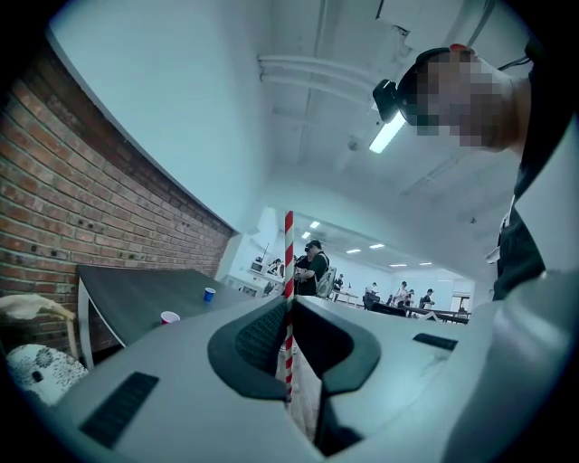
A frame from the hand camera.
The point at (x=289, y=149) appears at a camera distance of 96.0 in.
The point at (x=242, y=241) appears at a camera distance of 94.0 in.
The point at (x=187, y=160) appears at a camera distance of 30.4 in.
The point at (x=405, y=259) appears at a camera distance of 201.7 in.
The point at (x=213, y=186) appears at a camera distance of 46.3 in.
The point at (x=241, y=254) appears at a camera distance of 96.9 in.
